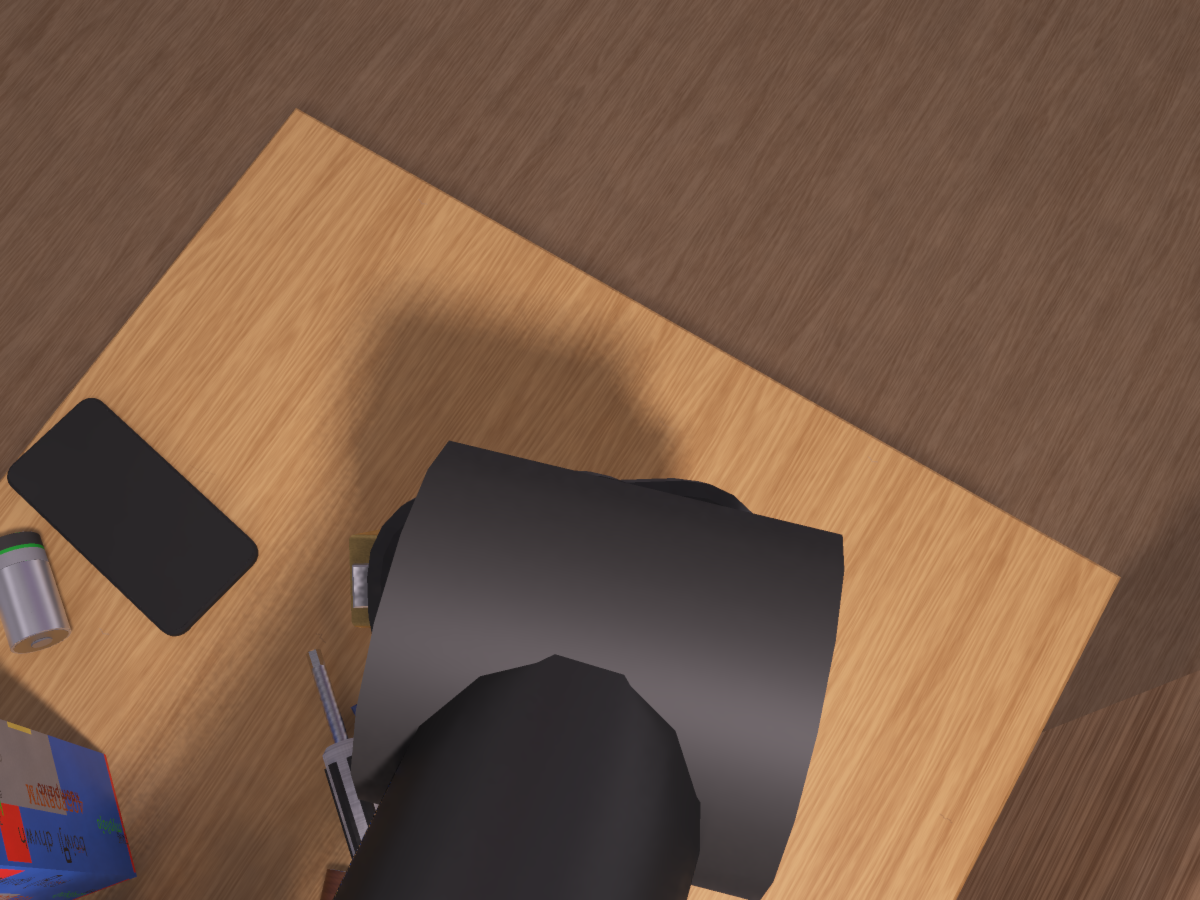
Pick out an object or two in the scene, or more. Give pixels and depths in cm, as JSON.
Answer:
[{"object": "battery", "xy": [29, 595], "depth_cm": 77.4}]

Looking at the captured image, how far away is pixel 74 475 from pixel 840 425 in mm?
456

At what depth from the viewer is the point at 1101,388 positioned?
1875mm

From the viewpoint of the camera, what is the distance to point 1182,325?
190.5 centimetres

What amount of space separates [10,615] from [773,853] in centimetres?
65.7

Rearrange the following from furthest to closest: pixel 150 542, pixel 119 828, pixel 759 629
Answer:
pixel 150 542 > pixel 119 828 > pixel 759 629

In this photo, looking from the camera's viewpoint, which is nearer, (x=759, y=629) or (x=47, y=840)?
(x=759, y=629)

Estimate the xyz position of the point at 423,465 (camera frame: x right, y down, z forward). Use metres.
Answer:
(-0.105, 0.009, 0.834)

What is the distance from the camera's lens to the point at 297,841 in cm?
76.5

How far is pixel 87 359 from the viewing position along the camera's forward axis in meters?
1.869

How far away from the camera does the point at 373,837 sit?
19.8 centimetres

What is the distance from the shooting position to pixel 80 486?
81.8 cm

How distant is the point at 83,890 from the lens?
73.3 cm

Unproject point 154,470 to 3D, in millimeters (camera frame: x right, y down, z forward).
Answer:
(-262, 12, 822)

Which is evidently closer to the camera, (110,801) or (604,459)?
(110,801)

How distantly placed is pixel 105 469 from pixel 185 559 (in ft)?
0.246

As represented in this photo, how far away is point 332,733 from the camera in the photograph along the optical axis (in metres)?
0.768

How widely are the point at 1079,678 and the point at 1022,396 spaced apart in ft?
1.243
